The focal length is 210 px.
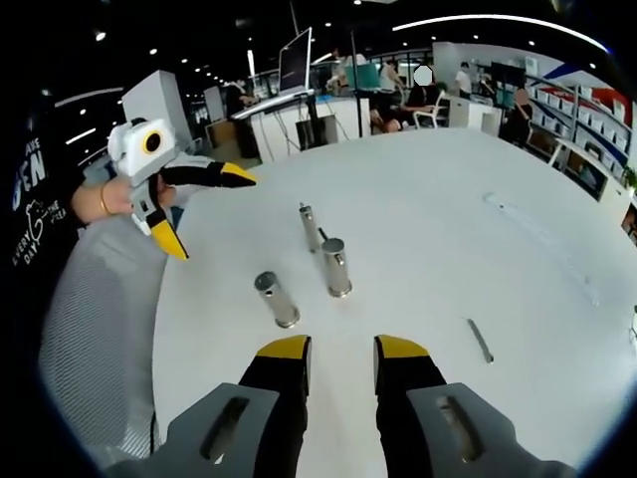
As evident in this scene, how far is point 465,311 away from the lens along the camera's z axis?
6.96 inches

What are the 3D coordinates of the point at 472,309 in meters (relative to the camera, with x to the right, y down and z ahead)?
(0.146, 0.069, 0.176)

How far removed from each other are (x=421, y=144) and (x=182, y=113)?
435.4cm

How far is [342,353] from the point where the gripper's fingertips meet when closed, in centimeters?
5.8

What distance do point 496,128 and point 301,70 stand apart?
364.4 centimetres

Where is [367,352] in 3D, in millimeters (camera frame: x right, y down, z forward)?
(32, 97, 168)

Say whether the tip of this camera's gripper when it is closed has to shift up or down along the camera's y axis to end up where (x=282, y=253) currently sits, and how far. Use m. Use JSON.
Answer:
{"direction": "up", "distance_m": 0.047}

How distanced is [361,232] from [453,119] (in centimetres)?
353.5

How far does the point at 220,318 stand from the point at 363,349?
0.162 meters

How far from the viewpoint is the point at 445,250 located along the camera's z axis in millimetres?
240

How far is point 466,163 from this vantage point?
425mm

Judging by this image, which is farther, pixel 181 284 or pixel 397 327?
pixel 181 284

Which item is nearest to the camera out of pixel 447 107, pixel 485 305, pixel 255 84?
pixel 485 305

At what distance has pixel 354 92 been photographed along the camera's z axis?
149.4cm

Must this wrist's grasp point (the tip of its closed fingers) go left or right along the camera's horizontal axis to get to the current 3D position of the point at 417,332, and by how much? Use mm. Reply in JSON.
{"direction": "right", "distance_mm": 76}

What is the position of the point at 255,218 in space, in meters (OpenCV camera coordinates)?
(-0.133, -0.042, 0.347)

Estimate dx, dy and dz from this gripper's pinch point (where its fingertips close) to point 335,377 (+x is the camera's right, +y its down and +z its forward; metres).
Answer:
(-0.001, 0.054, 0.028)

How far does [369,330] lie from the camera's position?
184mm

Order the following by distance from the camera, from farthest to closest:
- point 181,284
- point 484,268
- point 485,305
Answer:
point 181,284 > point 484,268 > point 485,305

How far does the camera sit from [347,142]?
591 millimetres

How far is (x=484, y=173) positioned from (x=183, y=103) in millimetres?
4923

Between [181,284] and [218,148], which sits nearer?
[181,284]

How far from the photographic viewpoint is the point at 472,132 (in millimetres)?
667

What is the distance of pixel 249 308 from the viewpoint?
0.216 meters

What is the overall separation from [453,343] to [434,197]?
249 millimetres

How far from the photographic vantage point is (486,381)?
0.118 metres

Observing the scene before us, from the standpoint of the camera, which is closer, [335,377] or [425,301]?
[335,377]
